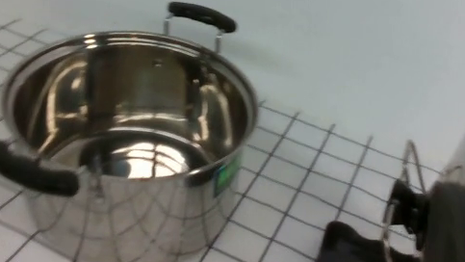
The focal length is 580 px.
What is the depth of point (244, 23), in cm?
72.7
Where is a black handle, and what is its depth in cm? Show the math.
Position in the image: (21, 170)
Endpoints: (21, 184), (31, 160)
Apparent span = sqrt((31 - 21)^2 + (184 - 160)^2) = 26 px
Physical span: about 1.7 cm
Distance = focal length * physical span / apparent span = 580 * 1.7 / 26 = 37.9 cm
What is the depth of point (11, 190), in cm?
58.6
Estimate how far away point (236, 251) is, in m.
0.562
